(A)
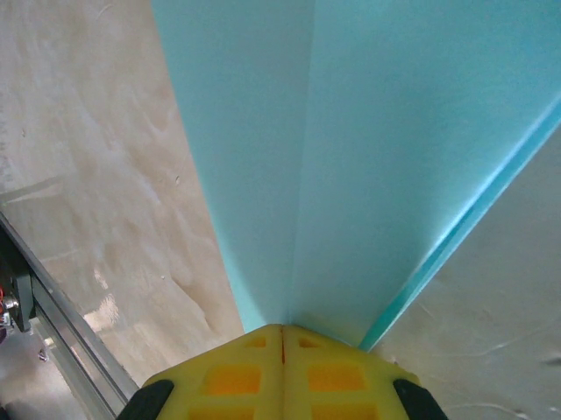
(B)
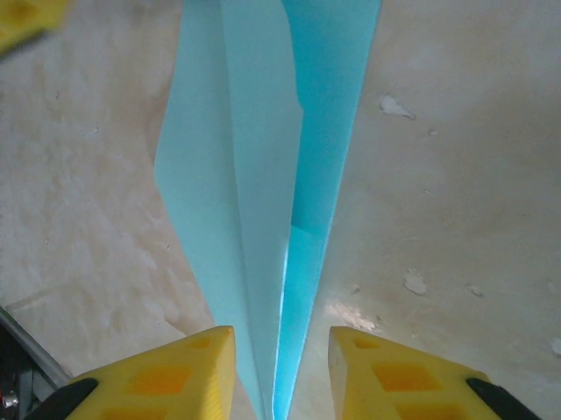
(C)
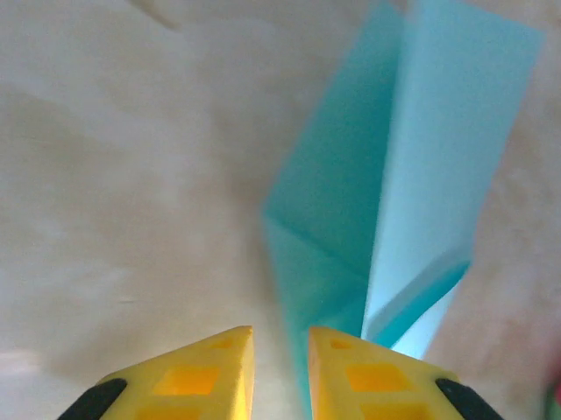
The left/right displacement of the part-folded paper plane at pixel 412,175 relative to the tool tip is 5.6 centimetres right.
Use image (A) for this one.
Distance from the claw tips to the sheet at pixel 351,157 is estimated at 5.4 centimetres.
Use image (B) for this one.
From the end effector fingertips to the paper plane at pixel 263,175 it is 6.7 centimetres.
